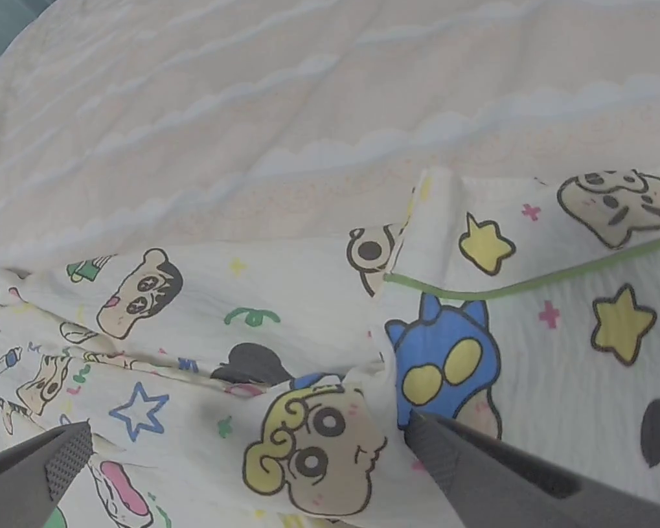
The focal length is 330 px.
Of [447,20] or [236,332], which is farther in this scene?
[447,20]

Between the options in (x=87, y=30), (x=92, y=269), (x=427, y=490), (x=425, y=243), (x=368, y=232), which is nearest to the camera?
(x=427, y=490)

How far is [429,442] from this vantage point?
82 mm

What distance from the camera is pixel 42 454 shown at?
5.3 cm

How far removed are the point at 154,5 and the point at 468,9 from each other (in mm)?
369

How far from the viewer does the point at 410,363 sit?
0.308 ft

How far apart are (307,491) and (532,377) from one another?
0.072m

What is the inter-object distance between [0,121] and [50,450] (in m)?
0.655

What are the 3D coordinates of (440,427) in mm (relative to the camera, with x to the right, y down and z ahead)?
(28, 39, 79)

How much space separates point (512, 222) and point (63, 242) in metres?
0.275

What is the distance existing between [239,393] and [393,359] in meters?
0.054

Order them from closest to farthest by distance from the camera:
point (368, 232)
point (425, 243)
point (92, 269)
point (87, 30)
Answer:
1. point (425, 243)
2. point (368, 232)
3. point (92, 269)
4. point (87, 30)

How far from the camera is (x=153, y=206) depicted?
183 mm

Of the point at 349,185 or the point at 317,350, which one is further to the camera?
the point at 349,185

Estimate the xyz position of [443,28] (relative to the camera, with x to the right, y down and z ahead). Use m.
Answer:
(0.072, -0.131, 0.170)

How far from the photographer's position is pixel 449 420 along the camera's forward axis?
0.269ft

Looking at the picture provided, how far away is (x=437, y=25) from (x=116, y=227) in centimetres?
23.4

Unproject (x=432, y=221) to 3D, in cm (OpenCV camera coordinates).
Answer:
(3.2, -1.3, 10.6)

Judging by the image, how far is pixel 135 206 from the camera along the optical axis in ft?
0.615

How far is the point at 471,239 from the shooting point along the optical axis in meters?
0.117

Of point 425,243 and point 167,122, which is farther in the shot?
point 167,122

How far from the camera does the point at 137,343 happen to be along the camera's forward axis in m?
0.125

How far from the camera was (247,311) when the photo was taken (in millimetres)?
130
